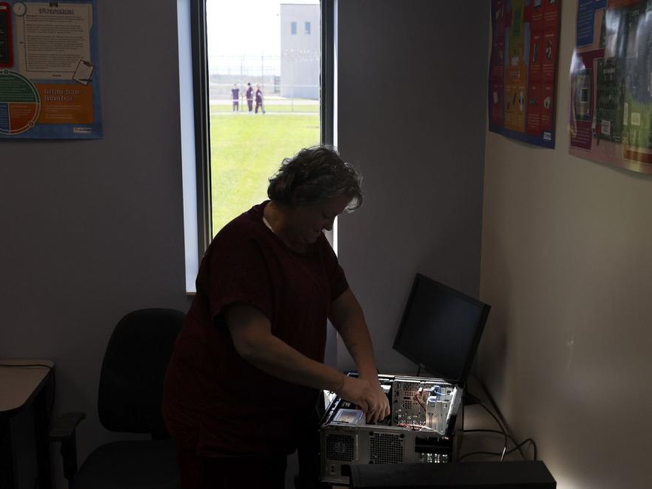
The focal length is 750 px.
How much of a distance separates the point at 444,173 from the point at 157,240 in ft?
3.67

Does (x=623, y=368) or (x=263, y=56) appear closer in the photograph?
(x=623, y=368)

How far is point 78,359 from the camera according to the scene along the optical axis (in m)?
2.95

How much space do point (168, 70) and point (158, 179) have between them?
0.40 meters

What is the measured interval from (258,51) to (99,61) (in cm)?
60

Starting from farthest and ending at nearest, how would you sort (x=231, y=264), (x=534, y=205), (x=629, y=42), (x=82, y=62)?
1. (x=82, y=62)
2. (x=534, y=205)
3. (x=231, y=264)
4. (x=629, y=42)

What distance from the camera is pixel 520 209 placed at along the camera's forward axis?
7.45 feet

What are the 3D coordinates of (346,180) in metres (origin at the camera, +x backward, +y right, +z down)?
(-1.85, 0.05, -0.16)

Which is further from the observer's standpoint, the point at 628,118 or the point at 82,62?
the point at 82,62

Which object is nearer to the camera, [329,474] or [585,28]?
[585,28]

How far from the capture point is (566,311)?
1839 millimetres

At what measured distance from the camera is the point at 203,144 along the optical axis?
298 centimetres

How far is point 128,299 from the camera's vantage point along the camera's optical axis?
2.92 meters

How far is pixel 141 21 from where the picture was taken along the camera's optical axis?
8.86 feet

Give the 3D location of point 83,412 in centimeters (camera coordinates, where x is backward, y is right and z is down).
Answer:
(-286, -92, 64)

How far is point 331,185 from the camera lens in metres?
1.82

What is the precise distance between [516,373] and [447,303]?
1.11 ft

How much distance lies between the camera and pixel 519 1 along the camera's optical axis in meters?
2.19

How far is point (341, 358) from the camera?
9.45ft

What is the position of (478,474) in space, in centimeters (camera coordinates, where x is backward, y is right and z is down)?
(-147, 30, 45)

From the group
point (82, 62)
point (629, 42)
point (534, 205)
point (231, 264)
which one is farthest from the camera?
point (82, 62)

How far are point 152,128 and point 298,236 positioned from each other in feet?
3.65

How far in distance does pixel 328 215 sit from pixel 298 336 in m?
0.32
